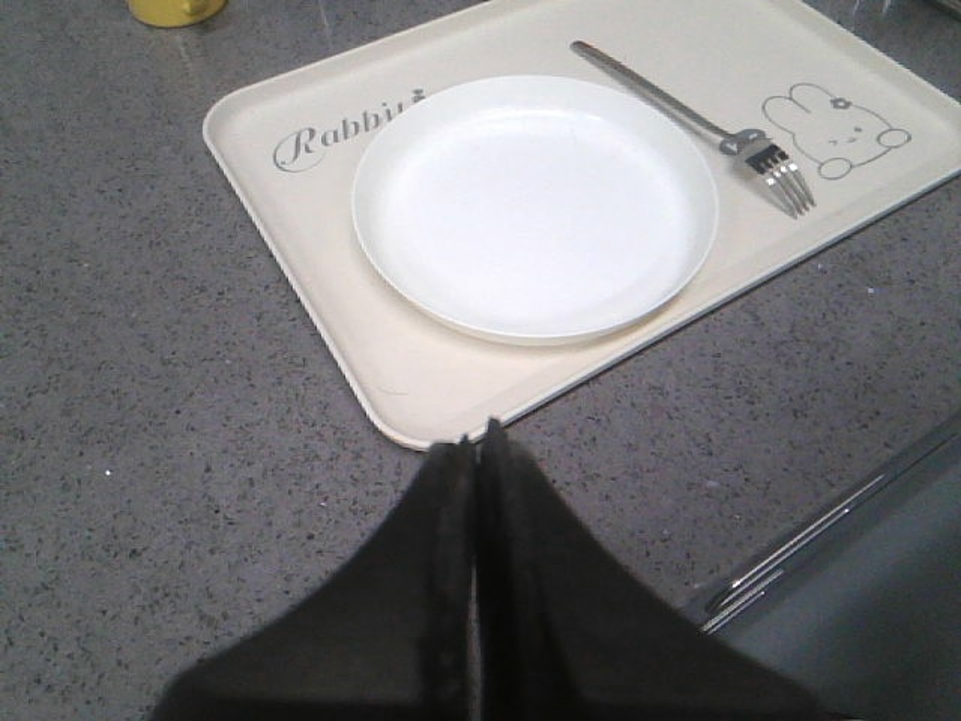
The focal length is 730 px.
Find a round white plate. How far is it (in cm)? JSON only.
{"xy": [535, 209], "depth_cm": 38.6}
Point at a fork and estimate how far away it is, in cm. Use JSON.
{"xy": [748, 143], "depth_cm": 41.5}
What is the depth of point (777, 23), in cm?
48.3
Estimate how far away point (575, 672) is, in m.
0.062
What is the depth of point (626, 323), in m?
0.333
